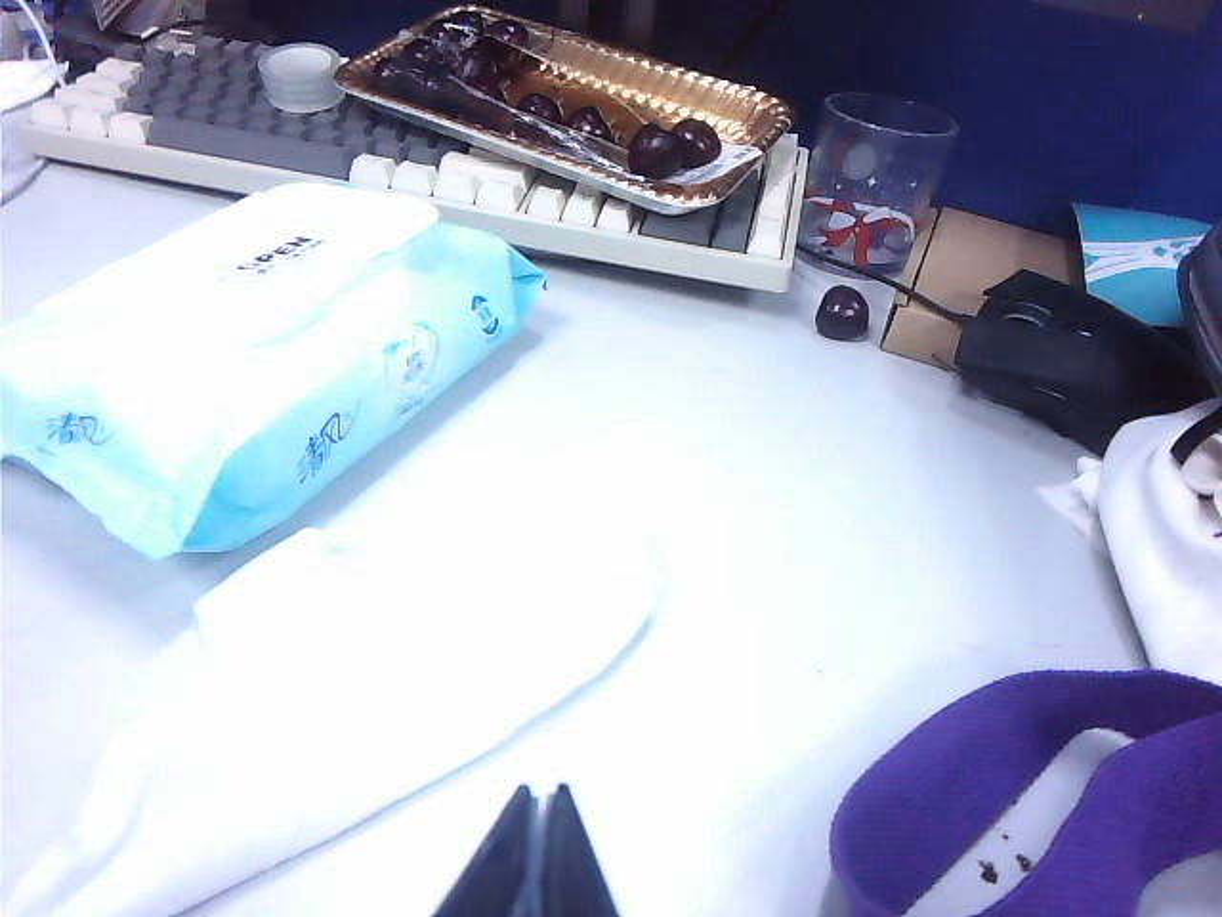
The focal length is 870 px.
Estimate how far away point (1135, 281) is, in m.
0.442
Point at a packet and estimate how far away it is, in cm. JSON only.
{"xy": [249, 373], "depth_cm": 28.0}
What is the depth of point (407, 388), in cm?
33.9
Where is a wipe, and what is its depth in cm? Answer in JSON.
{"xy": [361, 688], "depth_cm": 24.7}
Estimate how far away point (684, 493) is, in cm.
34.7
